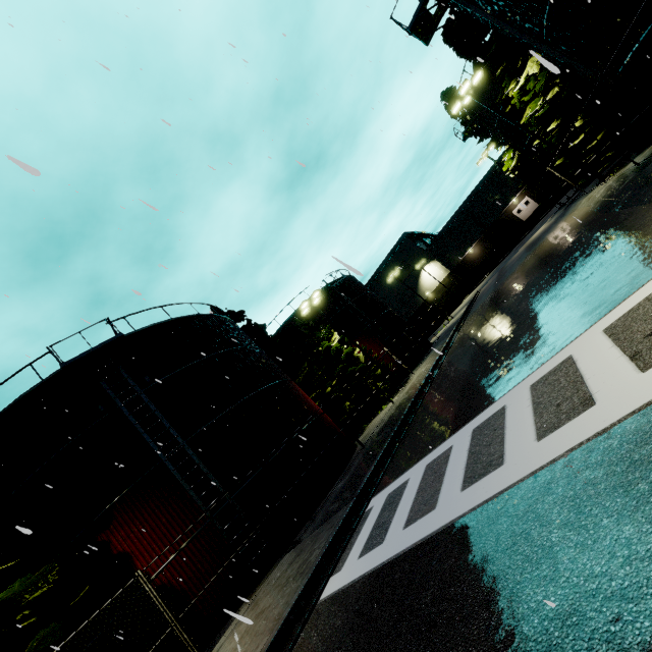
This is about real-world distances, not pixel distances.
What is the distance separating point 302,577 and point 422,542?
4.21 m

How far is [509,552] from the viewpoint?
3.16 meters

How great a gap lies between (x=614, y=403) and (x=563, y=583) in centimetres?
205

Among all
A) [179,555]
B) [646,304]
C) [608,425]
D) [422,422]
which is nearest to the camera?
[608,425]

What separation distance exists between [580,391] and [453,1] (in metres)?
18.3

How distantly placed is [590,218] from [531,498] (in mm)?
15574

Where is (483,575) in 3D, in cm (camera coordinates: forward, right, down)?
(322, 155, 246)

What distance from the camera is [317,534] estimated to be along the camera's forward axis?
31.3 ft

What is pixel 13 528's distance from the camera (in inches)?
421

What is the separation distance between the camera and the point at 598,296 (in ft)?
20.8

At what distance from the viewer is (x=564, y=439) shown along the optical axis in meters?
3.80

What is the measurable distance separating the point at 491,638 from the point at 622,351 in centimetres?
366

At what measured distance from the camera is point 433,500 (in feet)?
18.0

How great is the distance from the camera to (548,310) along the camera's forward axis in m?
8.55

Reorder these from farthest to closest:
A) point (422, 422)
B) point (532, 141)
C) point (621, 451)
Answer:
point (532, 141)
point (422, 422)
point (621, 451)

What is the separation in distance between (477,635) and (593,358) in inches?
153

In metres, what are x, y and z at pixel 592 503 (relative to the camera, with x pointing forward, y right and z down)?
(2.80, 2.29, 1.53)

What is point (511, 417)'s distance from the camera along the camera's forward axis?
17.8ft

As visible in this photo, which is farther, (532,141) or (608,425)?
(532,141)

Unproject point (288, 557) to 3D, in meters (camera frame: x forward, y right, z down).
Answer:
(10.39, -1.19, 7.39)

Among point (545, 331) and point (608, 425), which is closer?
point (608, 425)

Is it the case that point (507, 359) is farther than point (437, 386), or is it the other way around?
point (437, 386)

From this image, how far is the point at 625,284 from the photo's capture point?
575cm
